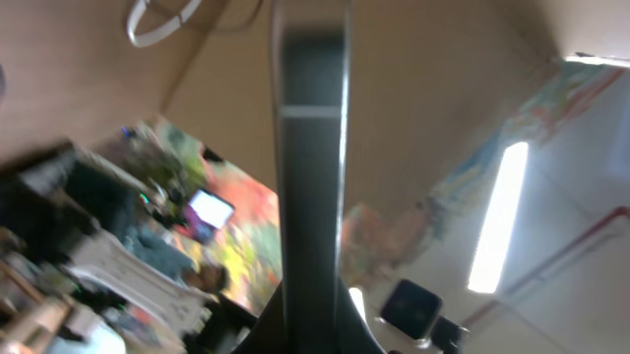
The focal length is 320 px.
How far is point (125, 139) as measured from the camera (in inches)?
84.27

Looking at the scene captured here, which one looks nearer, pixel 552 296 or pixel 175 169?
pixel 175 169

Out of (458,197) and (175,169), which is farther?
(458,197)

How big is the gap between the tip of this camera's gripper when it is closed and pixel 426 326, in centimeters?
19.5

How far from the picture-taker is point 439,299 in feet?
0.865

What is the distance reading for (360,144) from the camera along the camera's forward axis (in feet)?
3.072

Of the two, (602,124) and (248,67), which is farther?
(602,124)

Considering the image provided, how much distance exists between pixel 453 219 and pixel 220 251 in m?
2.077

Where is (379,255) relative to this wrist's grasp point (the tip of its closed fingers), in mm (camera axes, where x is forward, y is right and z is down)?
(2978, 619, 705)

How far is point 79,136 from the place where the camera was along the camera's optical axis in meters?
0.579

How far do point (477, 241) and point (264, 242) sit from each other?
74.21 inches

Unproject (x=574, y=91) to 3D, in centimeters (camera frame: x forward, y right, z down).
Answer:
(249.1, 204.5, -68.4)

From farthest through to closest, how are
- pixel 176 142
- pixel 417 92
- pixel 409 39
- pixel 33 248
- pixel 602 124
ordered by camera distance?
pixel 602 124 > pixel 176 142 > pixel 417 92 > pixel 409 39 > pixel 33 248

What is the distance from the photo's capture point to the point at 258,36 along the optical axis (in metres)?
0.805

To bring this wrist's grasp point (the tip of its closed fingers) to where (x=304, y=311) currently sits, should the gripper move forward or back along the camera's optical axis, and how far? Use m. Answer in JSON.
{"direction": "back", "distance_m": 0.034}

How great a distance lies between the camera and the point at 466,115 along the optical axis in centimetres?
90.2

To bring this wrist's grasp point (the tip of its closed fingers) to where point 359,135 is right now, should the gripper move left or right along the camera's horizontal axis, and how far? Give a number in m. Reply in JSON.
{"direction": "right", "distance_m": 0.129}

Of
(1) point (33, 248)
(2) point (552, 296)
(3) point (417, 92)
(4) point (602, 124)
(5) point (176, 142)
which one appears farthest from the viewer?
(2) point (552, 296)

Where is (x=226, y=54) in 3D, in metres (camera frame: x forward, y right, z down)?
(0.828, -0.230, -0.323)

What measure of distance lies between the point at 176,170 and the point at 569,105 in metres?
3.080

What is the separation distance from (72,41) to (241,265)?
8.260ft

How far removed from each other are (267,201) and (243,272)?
724 millimetres

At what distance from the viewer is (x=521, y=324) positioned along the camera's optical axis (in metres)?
2.785

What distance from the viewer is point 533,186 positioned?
265.8 cm

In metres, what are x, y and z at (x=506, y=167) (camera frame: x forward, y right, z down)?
(2.420, 1.459, -0.083)

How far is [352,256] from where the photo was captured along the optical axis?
3.088 metres

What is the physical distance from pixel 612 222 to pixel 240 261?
302.9 centimetres
